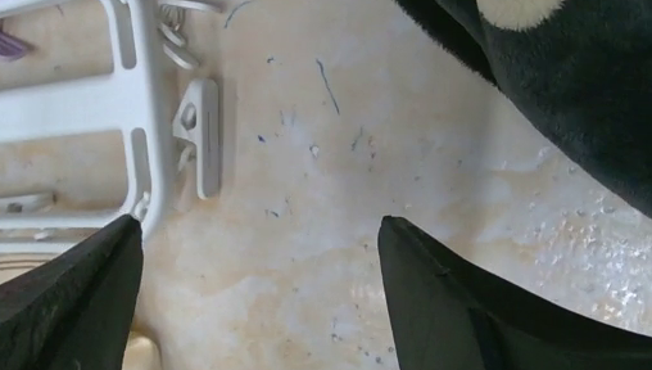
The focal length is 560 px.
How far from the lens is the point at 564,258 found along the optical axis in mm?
219

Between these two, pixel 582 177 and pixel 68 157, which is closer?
pixel 582 177

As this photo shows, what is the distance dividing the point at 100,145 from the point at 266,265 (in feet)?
0.349

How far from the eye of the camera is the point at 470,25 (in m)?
0.182

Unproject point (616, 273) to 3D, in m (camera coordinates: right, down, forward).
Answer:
(0.106, 0.032, 0.214)

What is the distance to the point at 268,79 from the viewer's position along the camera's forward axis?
0.802ft

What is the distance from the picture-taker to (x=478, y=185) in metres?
0.224

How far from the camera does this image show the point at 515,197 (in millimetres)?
221

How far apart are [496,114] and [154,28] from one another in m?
0.146

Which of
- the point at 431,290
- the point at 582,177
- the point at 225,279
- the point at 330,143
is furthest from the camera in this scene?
the point at 225,279

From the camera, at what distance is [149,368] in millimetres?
270

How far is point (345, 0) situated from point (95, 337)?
0.172m

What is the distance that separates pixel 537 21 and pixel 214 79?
15.3cm

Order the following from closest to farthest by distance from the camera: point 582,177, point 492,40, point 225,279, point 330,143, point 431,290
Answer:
point 431,290 → point 492,40 → point 582,177 → point 330,143 → point 225,279

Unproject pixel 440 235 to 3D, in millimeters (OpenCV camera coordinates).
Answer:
(46, 20, 231)

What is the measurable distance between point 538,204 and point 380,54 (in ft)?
0.278

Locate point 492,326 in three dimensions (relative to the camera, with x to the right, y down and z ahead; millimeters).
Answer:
(23, 19, 80)

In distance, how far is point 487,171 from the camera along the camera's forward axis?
0.223 m

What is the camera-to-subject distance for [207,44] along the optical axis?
0.251 meters

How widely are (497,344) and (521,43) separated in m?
0.095

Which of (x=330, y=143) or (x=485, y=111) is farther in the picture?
(x=330, y=143)

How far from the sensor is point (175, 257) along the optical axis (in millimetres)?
271

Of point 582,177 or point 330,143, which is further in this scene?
point 330,143
